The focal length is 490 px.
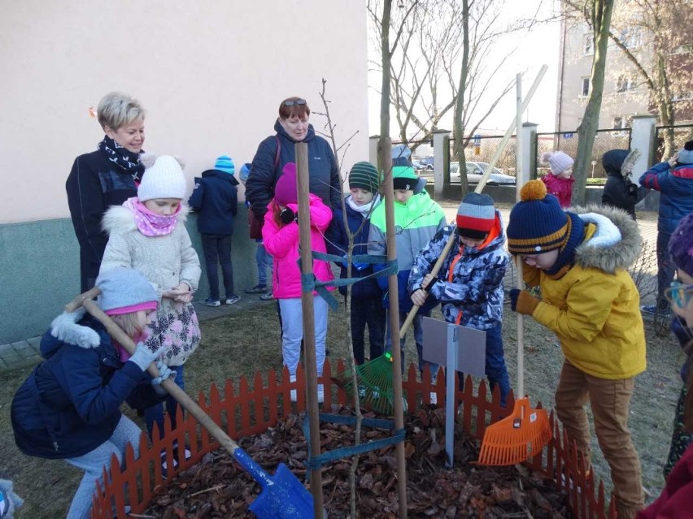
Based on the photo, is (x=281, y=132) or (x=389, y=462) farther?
(x=281, y=132)

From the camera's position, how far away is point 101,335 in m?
2.09

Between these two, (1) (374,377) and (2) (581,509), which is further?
(1) (374,377)

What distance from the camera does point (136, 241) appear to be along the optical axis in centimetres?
267

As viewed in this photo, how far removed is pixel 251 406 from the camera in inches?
142

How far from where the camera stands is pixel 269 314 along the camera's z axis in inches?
219

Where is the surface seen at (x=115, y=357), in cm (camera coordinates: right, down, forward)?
(-98, 42, 209)

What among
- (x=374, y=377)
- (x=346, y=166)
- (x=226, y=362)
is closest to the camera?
(x=374, y=377)

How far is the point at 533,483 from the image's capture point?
2436 mm

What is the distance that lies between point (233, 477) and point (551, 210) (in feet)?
6.70

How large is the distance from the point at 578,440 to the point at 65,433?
7.99ft

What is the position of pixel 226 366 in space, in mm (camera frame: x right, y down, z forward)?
(-1022, 915, 4215)

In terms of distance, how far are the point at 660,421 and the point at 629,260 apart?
172 centimetres

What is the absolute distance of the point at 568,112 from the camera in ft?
106

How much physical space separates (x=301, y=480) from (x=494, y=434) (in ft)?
3.39

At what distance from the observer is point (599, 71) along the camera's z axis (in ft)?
28.9

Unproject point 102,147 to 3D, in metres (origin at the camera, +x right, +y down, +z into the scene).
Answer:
(-1.39, -0.64, 2.83)

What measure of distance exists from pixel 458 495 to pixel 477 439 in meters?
0.47

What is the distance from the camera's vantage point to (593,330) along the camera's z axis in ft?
7.13

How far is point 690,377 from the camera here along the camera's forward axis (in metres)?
1.26

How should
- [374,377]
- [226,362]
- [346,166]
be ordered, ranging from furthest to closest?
[346,166], [226,362], [374,377]

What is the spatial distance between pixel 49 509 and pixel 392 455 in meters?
1.78
